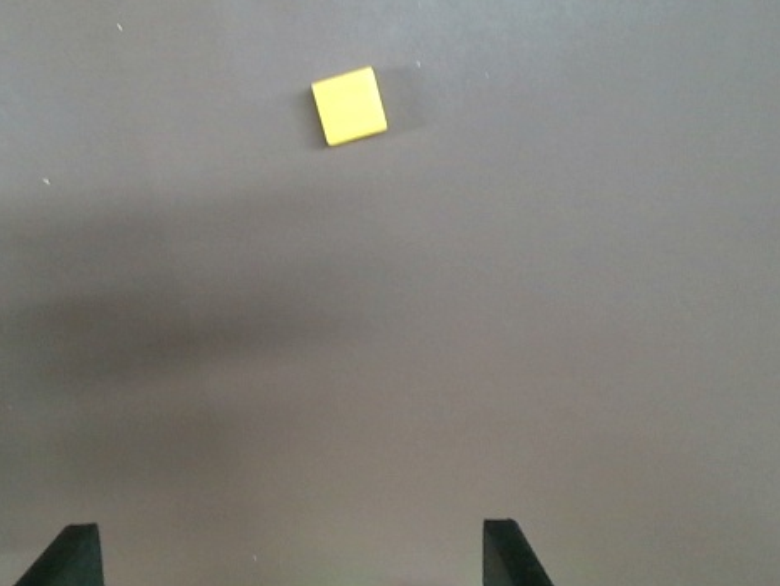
fingertips to the cube near (348, 106), full move in tool frame pls
Use cm.
2.5 cm right, then 16.8 cm up, then 37.4 cm forward
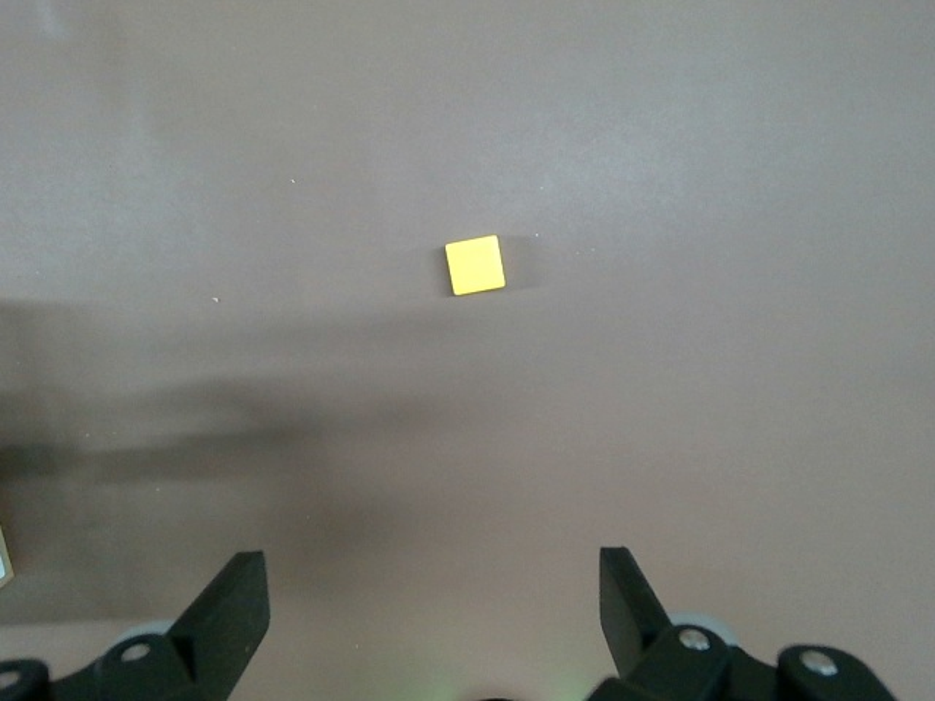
fingertips to the block near (475, 265), full move in tool frame pls
Use cm.
1.9 cm right, then 9.9 cm up, then 38.9 cm forward
